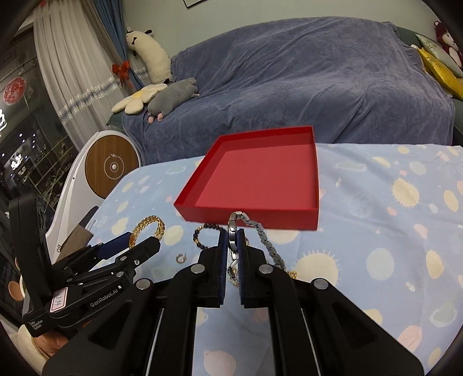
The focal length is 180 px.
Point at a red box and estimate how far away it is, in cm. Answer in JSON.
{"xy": [260, 179], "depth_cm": 36.0}
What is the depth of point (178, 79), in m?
1.379
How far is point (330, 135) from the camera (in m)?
0.709
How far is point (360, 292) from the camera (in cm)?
14.6
